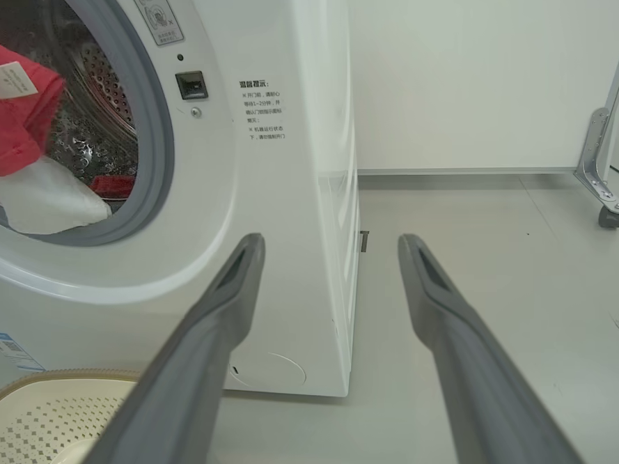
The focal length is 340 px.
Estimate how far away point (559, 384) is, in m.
0.485
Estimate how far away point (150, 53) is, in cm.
25.8
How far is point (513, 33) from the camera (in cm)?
69.3
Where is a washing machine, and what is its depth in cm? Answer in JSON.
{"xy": [186, 44], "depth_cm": 24.9}
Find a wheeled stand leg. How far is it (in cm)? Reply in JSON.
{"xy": [613, 210], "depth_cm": 72.5}
